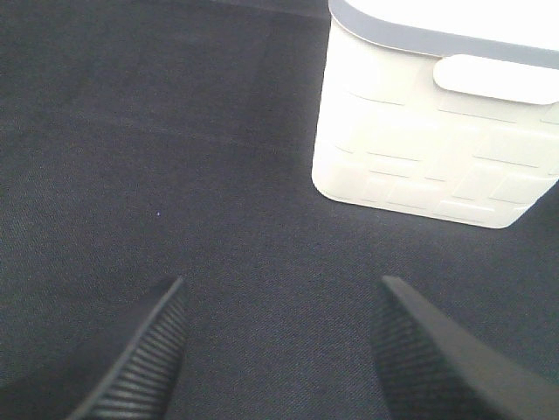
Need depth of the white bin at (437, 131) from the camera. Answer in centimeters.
35cm
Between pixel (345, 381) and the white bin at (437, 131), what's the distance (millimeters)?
209mm
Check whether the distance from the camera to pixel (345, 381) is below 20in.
yes
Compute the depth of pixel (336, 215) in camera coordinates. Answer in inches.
17in
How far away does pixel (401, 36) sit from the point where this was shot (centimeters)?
30cm
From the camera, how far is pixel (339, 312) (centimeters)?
37cm
